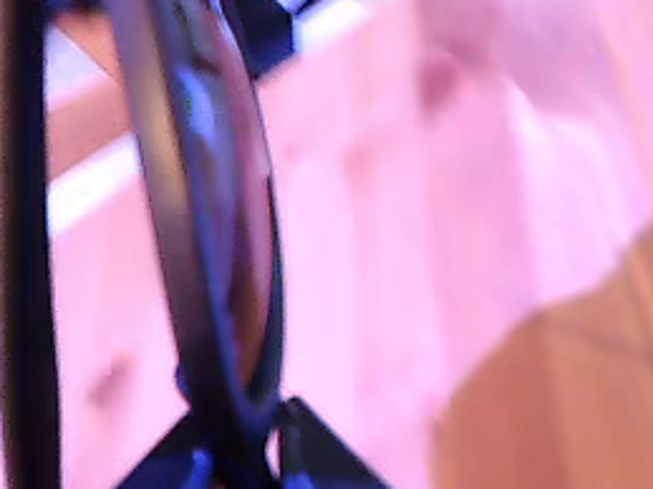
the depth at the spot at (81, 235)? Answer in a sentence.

The depth is 28 in.

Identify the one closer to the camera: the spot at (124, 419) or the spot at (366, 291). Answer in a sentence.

The closer one is the spot at (366, 291).

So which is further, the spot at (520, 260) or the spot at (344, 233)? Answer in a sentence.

The spot at (344, 233), it's more distant.

